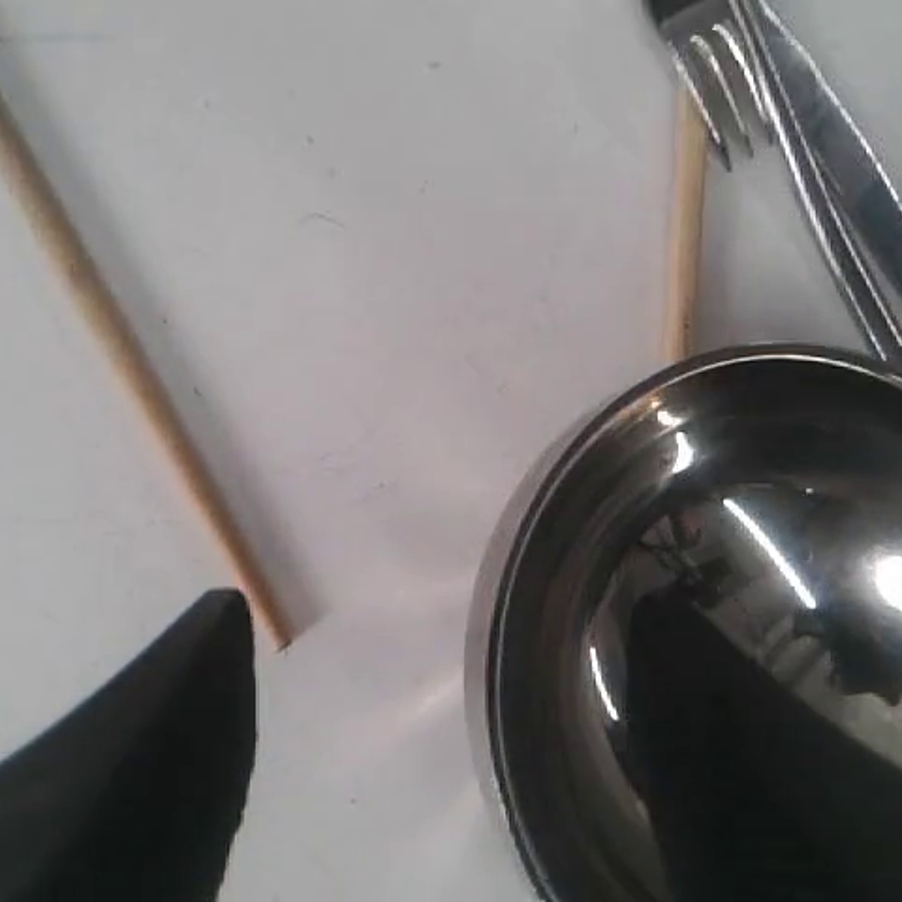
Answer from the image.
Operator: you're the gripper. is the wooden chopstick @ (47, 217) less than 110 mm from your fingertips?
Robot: no
